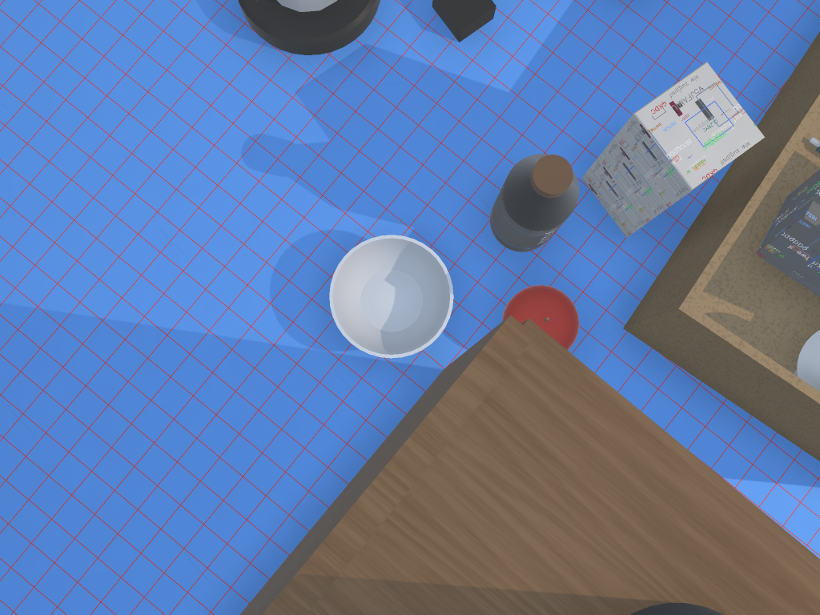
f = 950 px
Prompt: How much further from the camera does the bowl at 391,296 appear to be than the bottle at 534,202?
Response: 0.131 m farther.

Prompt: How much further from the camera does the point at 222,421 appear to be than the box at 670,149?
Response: 0.166 m farther.

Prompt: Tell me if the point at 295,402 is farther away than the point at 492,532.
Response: yes

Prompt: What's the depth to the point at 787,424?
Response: I'd say 0.804 m.

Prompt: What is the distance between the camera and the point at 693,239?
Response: About 0.818 m from the camera.

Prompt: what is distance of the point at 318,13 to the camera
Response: Roughly 0.854 m.

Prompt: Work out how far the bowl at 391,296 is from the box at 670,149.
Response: Straight line: 0.290 m.

